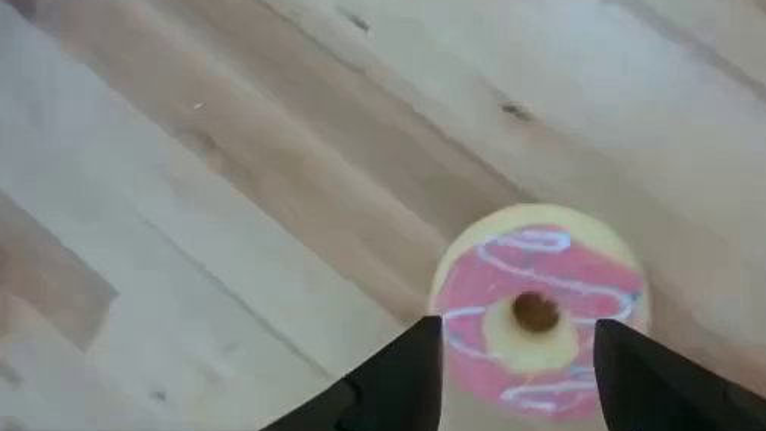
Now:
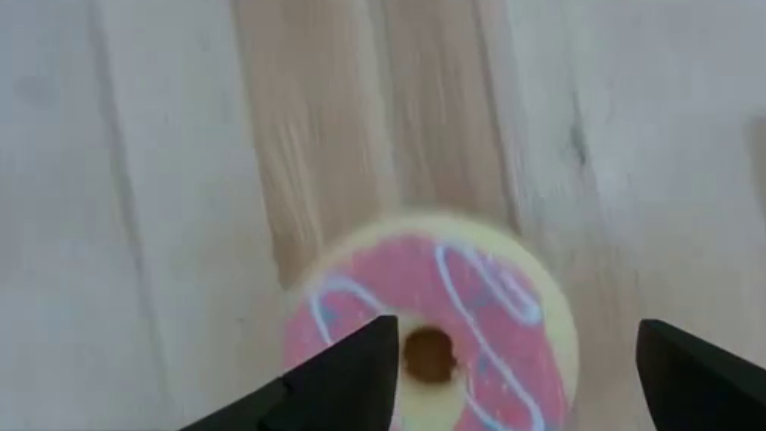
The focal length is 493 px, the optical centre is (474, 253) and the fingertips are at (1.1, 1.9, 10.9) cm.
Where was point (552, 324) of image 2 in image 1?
[583, 235]
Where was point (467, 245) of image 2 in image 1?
[495, 234]
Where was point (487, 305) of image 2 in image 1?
[534, 258]
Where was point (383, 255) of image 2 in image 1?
[456, 280]
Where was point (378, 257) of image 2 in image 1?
[455, 283]
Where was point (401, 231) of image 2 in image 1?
[454, 258]
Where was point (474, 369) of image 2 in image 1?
[561, 298]
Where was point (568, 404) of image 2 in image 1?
[638, 272]
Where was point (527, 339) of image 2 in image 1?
[573, 257]
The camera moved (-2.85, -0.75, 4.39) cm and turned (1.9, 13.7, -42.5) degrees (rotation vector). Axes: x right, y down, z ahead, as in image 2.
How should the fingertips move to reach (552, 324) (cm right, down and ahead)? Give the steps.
Match in image 1: (583, 235)
Lens distortion: small
Corrected for the turn = (583, 235) rotated by (-1.9, -13.7, 42.5) degrees = (452, 286)
Disparity in x = 452 - 552 = -100 px
Pixels from centre = 452 - 474 = -22 px
Depth = (focal length × move right - pixels from centre × move ahead) / disparity = (493 × (-2.85) - (-22) × 4.39) / (-100) = (-1405.05 - (-96.58)) / (-100) = -1308.47 / (-100) = 13.1 cm
Right of the camera = (x - centre x) × depth / focal length = (552 - 474) × 13.1 / 493 = 2.1 cm
Down from the camera = (y - centre y) × depth / focal length = (324 - 253) × 13.1 / 493 = 1.9 cm
From the fingertips = (right, down, depth) - fingertips = (2.1, 1.9, 13.1) - (1.1, 1.9, 10.9) = (1.0, 0.0, 2.2) cm
Between the fingers? no
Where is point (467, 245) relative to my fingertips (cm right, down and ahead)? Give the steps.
Match in image 1: (495, 234)
Lens distortion: small
Corrected for the turn = (495, 234) rotated by (-1.9, -13.7, 42.5) degrees = (388, 226)
Disparity in x = 388 - 467 = -79 px
Pixels from centre = 388 - 474 = -86 px
Depth = (focal length × move right - pixels from centre × move ahead) / disparity = (493 × (-2.85) - (-86) × 4.39) / (-79) = (-1405.05 - (-377.54)) / (-79) = -1027.51 / (-79) = 13.0 cm
Right of the camera = (x - centre x) × depth / focal length = (467 - 474) × 13.0 / 493 = -0.2 cm
Down from the camera = (y - centre y) × depth / focal length = (245 - 253) × 13.0 / 493 = -0.2 cm
From the fingertips = (right, down, depth) - fingertips = (-0.2, -0.2, 13.0) - (1.1, 1.9, 10.9) = (-1.3, -2.1, 2.1) cm
Between the fingers? no
